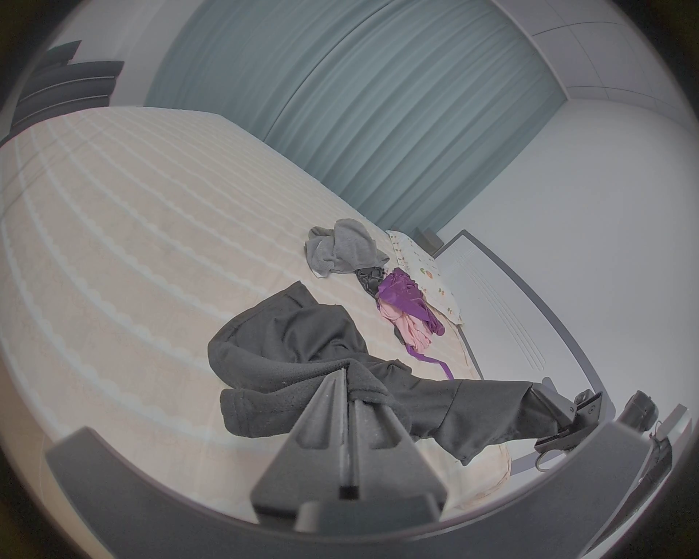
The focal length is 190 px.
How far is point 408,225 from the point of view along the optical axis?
1666 mm

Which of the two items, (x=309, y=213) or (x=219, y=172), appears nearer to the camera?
(x=219, y=172)

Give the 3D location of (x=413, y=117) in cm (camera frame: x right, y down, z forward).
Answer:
(49.2, -123.7, 112.2)

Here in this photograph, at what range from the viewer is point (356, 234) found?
530mm

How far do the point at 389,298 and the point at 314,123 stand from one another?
145.3 centimetres

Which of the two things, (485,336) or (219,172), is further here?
(485,336)

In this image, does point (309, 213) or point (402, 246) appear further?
point (402, 246)

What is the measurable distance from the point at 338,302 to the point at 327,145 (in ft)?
4.560

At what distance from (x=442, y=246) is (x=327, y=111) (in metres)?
1.412

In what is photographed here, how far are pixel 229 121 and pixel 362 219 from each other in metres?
1.146

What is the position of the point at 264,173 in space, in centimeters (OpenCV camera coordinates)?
(-34.0, -43.1, 66.3)

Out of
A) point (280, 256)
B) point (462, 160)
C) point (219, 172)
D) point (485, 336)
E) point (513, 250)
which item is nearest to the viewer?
point (280, 256)

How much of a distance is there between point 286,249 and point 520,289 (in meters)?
1.075

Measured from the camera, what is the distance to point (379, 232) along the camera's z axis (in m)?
1.251

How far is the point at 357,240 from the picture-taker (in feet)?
1.707

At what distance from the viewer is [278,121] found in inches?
45.26

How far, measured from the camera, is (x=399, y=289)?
21.36 inches

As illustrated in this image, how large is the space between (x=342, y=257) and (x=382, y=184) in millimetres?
1239

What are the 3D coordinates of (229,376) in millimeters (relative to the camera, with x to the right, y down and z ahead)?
(-126, 102, 165)

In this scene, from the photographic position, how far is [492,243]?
1.071m

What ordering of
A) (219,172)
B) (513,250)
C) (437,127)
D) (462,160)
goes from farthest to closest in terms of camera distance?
1. (462,160)
2. (437,127)
3. (513,250)
4. (219,172)

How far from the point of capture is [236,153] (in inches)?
24.41

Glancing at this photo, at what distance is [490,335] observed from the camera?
30.55 inches
